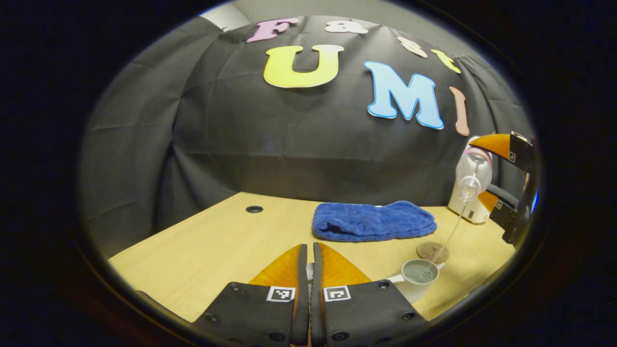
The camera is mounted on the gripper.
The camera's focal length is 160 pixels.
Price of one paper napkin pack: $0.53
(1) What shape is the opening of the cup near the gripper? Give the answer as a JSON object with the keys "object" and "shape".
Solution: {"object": "cup opening", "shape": "round"}
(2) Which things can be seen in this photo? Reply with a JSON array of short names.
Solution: ["table", "folded towel", "cup", "coaster", "gripper fingers", "curtain", "cut-out letters"]
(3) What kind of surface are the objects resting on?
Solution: They are resting on a light wooden tabletop.
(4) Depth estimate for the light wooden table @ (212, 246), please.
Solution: 9.8 inches
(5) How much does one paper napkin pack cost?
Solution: $0.53
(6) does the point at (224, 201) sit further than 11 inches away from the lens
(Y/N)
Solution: Y
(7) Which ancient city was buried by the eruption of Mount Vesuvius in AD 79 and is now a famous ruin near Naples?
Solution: The city was Pompeii.
